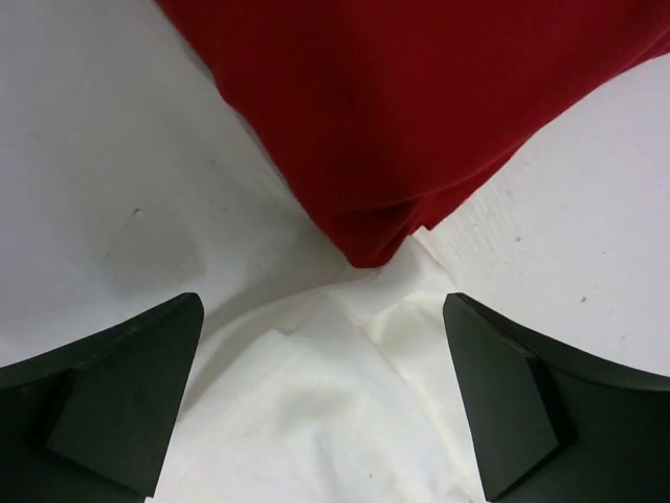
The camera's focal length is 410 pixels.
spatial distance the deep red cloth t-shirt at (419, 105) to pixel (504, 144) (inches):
1.5
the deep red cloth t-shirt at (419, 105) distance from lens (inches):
5.2
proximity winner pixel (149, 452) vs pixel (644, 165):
pixel (149, 452)
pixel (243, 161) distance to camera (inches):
6.0
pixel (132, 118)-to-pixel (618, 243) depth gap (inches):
3.6
